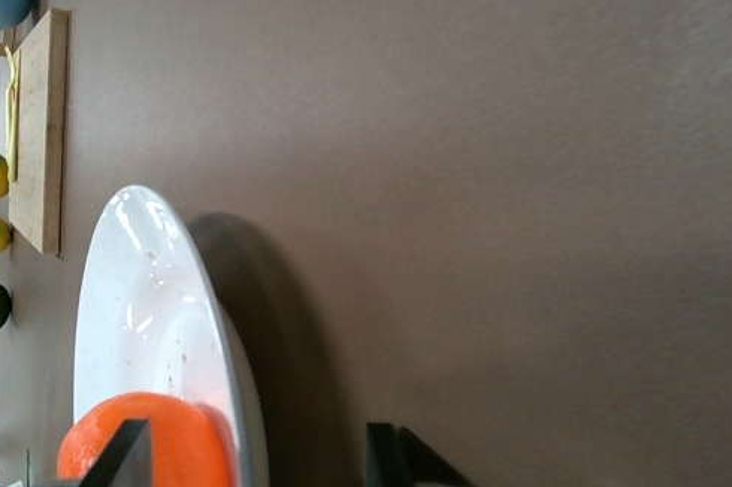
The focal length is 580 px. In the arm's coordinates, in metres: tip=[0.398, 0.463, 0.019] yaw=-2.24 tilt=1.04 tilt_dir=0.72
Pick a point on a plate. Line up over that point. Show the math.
Plate: at (153, 327)
Spot straight below the gripper: (261, 450)
Offset right in the image ≈ -0.141 m
Offset up in the image ≈ 0.021 m
Image right, in the arm's axes = (cos(yaw), sin(yaw)) = (cos(-2.24), sin(-2.24)) = (-0.620, -0.784)
Image up, in the arm's axes = (-sin(yaw), cos(yaw)) = (0.784, -0.620)
Move = offset right · image right + offset up · image up = -0.141 · (-0.620, -0.784) + 0.021 · (0.784, -0.620) = (0.104, 0.098) m
Goal = tip + move = (0.398, 0.463) + (0.104, 0.098) = (0.502, 0.561) m
Length of the move = √(0.104² + 0.098²) = 0.143 m
Lined up already (within 0.02 m)? 0.143 ≥ 0.02, so no
